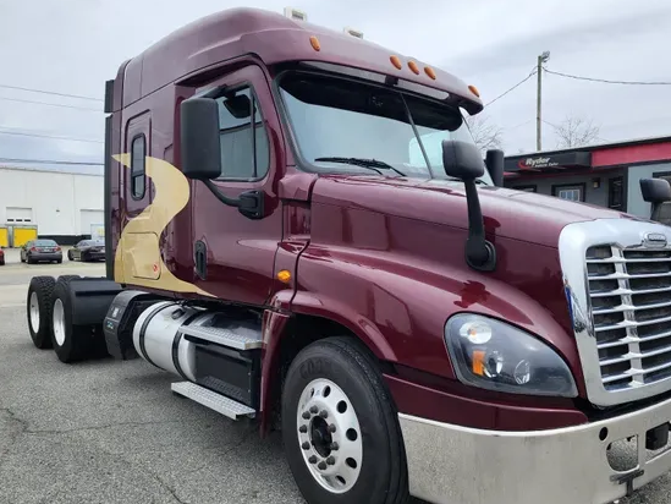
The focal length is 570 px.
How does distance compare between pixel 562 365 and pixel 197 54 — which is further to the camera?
pixel 197 54

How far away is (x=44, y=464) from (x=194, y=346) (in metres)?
1.18

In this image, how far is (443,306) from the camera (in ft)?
7.97

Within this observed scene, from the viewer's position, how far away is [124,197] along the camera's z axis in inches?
208

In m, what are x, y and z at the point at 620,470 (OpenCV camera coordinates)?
(1.22, 0.93, 2.38)

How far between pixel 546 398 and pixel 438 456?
1.69 feet

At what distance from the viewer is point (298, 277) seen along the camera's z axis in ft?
10.3

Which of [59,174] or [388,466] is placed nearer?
[388,466]

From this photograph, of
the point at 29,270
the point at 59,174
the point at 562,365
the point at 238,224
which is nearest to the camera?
the point at 562,365

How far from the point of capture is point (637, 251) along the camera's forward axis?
101 inches

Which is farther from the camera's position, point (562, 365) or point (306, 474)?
point (306, 474)

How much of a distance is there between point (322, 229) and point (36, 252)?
34641 millimetres

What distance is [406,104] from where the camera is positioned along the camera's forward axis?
394 cm

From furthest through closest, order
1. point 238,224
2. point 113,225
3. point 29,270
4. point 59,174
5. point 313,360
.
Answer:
point 59,174 > point 29,270 > point 113,225 > point 238,224 > point 313,360

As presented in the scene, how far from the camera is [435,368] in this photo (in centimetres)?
239

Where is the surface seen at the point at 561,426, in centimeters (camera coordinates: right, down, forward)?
(90, 70, 223)

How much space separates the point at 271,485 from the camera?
336 cm

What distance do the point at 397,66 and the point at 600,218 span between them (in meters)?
1.87

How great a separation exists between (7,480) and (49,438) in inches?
28.5

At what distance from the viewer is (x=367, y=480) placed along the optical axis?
8.55 ft

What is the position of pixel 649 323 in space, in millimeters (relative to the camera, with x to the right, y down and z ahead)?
(1426, 324, 2537)

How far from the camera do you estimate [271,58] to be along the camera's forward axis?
3517 mm

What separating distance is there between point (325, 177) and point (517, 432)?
173 centimetres
